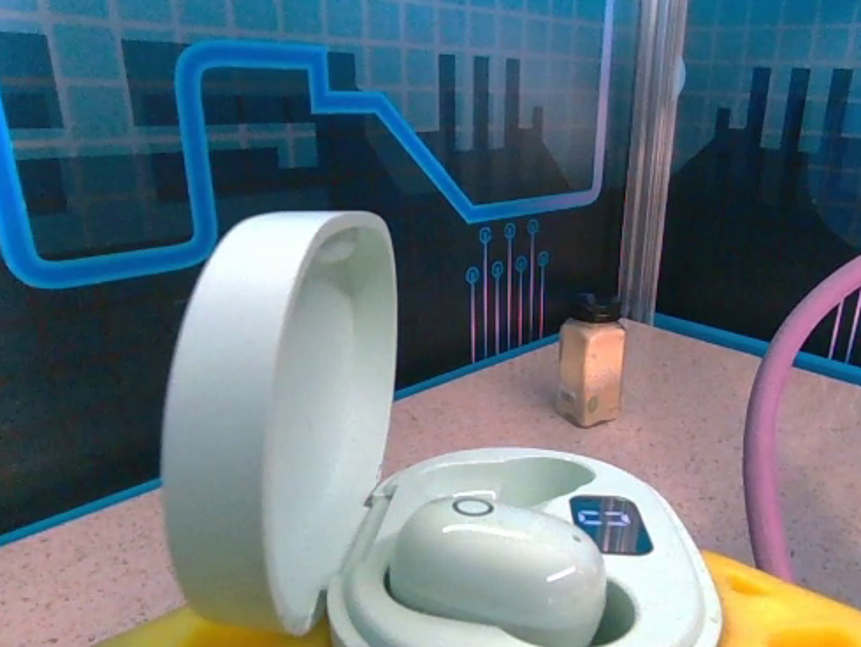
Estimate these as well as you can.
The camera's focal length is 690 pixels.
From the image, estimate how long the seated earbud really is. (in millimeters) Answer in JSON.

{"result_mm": 20}

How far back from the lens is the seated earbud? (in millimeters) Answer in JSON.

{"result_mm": 62}

